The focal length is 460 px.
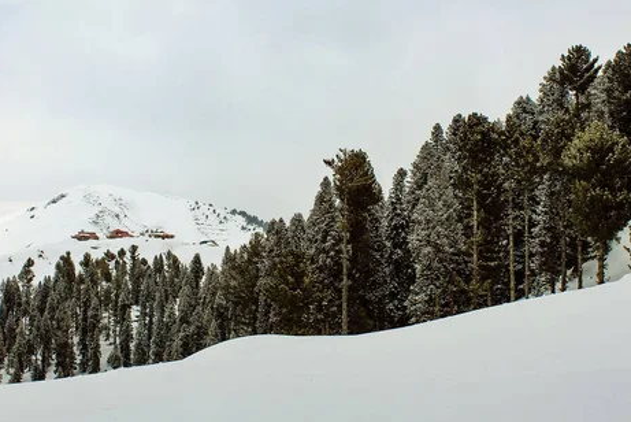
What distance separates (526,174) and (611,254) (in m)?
17.7

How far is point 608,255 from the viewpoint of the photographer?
152ft

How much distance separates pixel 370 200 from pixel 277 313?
16.9 meters

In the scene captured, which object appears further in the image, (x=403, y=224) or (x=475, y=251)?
(x=403, y=224)

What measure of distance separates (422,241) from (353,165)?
14.4 m

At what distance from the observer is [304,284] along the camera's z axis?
122 feet

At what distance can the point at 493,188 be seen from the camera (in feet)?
120

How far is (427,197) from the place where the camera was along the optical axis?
45520 millimetres

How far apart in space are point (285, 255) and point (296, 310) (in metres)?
4.62

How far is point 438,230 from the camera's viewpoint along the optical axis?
137 ft

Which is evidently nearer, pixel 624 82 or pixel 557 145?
pixel 557 145

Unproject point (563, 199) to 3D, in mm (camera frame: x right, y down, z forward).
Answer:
(20193, -967, 38113)

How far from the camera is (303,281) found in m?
37.7

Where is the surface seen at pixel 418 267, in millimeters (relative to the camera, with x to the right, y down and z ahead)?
(9064, 5005, 41023)

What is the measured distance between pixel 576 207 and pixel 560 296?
1861cm

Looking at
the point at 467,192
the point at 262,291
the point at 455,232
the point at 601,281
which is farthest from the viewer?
the point at 262,291

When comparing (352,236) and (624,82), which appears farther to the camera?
(624,82)

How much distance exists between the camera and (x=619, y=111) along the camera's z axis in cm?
5620

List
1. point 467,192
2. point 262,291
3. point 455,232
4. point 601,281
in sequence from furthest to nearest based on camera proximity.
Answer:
point 262,291 > point 455,232 > point 467,192 > point 601,281

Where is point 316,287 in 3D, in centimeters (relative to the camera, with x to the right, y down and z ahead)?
(11, 637, 3870)

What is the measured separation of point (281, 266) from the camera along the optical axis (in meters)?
38.2

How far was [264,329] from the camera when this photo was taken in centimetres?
5295

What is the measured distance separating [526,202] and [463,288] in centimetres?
864
